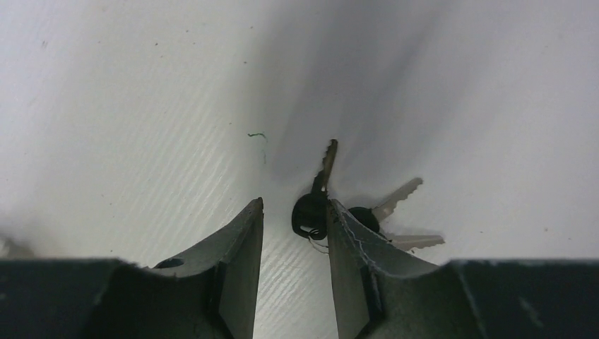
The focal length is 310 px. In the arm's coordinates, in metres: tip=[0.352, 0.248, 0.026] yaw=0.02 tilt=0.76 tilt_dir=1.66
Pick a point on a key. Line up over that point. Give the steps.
Key: at (309, 215)
Spot straight below the gripper: (297, 197)
Offset right in the image ≈ 0.007 m
Offset up in the image ≈ -0.010 m
Image right, in the arm's axes = (cos(yaw), sin(yaw)) = (cos(0.02), sin(0.02)) = (1.000, 0.020)
Image up, in the arm's axes = (-sin(yaw), cos(yaw)) = (-0.020, 1.000)
Move = offset right · image right + offset up · image up = 0.007 · (1.000, 0.020) + (-0.010) · (-0.020, 1.000) = (0.007, -0.010) m
Goal = tip + move = (0.352, 0.248) + (0.007, -0.010) = (0.359, 0.238) m
Length of the move = √(0.007² + (-0.010)²) = 0.012 m
Already lined up (within 0.02 m)? 0.012 < 0.02, so yes
